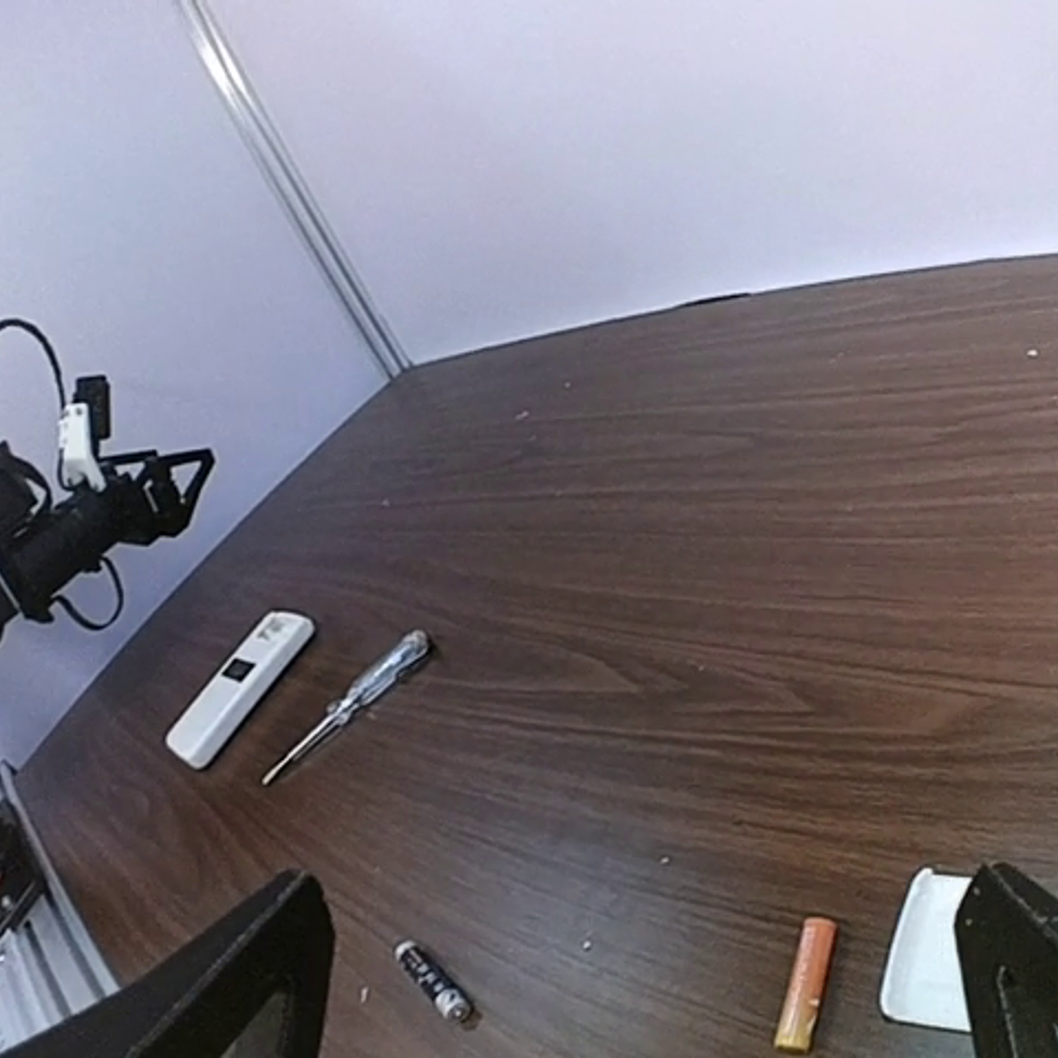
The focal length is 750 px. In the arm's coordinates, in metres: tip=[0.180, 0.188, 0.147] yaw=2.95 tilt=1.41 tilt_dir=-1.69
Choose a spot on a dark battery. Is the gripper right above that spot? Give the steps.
Dark battery: pixel (450, 1001)
Where the gripper would land: below the picture
Offset right in the picture ≈ -0.134 m
Offset up in the picture ≈ 0.046 m
Picture right, in the arm's axes = (cos(yaw), sin(yaw)) = (cos(2.95), sin(2.95)) = (-0.982, 0.190)
Picture up, in the arm's axes = (-sin(yaw), cos(yaw)) = (-0.190, -0.982)
Move = offset right * picture right + offset up * picture up = -0.134 * (-0.982, 0.190) + 0.046 * (-0.190, -0.982) = (0.123, -0.071) m
Goal = tip + move = (0.180, 0.188) + (0.123, -0.071) = (0.303, 0.117) m
Distance to move = sqrt(0.123^2 + (-0.071)^2) = 0.142 m
Lined up (within 0.02 m)? 0.142 >= 0.02, so no
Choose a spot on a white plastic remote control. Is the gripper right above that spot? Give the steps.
White plastic remote control: pixel (210, 721)
Where the gripper would land: below the picture
Offset right in the picture ≈ -0.358 m
Offset up in the picture ≈ 0.234 m
Picture right, in the arm's axes = (cos(yaw), sin(yaw)) = (cos(2.95), sin(2.95)) = (-0.982, 0.190)
Picture up, in the arm's axes = (-sin(yaw), cos(yaw)) = (-0.190, -0.982)
Move = offset right * picture right + offset up * picture up = -0.358 * (-0.982, 0.190) + 0.234 * (-0.190, -0.982) = (0.307, -0.298) m
Goal = tip + move = (0.180, 0.188) + (0.307, -0.298) = (0.487, -0.110) m
Distance to move = sqrt(0.307^2 + (-0.298)^2) = 0.428 m
Lined up (within 0.02 m)? 0.428 >= 0.02, so no
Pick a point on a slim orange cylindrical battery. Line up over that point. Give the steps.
Slim orange cylindrical battery: pixel (816, 937)
Where the gripper would land: below the picture
Offset right in the picture ≈ -0.002 m
Offset up in the picture ≈ 0.049 m
Picture right, in the arm's axes = (cos(yaw), sin(yaw)) = (cos(2.95), sin(2.95)) = (-0.982, 0.190)
Picture up, in the arm's axes = (-sin(yaw), cos(yaw)) = (-0.190, -0.982)
Move = offset right * picture right + offset up * picture up = -0.002 * (-0.982, 0.190) + 0.049 * (-0.190, -0.982) = (-0.007, -0.048) m
Goal = tip + move = (0.180, 0.188) + (-0.007, -0.048) = (0.173, 0.140) m
Distance to move = sqrt((-0.007)^2 + (-0.048)^2) = 0.049 m
Lined up to begin with (within 0.02 m)? 0.049 >= 0.02, so no
